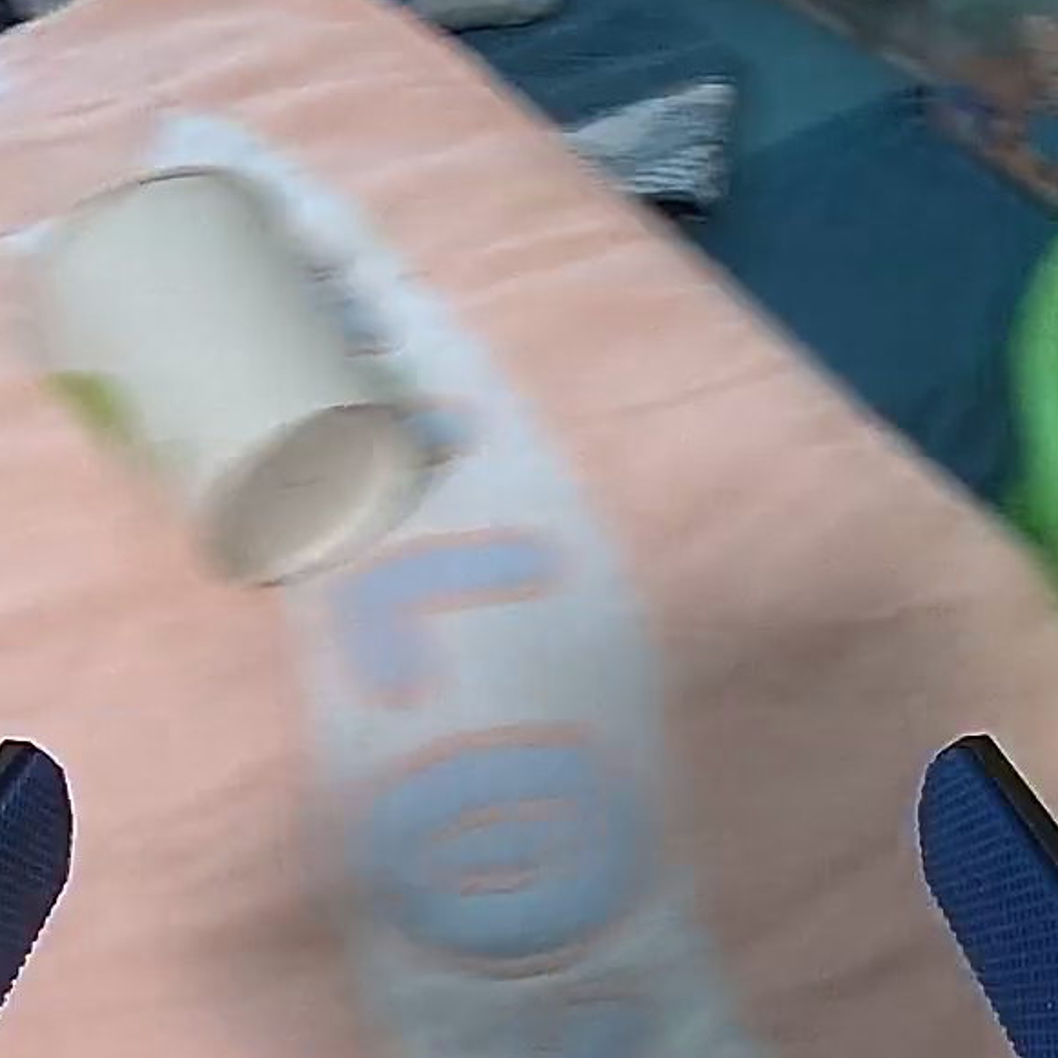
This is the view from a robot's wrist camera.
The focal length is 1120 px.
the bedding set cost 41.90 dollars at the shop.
If you measured the white paper cup at pixel column 237, row 372 with a tape, what would you get along its longest side in mm? Format: JSON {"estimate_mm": 103}
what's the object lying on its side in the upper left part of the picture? it's a white cup with a bit of green on it.
how wide would u say the white paper cup at pixel column 237, row 372 is
In mm, please. Format: JSON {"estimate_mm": 57}
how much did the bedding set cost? 41.90 dollars
Report the depth value at the white paper cup at pixel column 237, row 372. In mm, please. Format: JSON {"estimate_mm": 226}
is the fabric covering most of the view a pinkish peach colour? yes, it's a pinkish peach colour.
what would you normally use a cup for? holding drinks
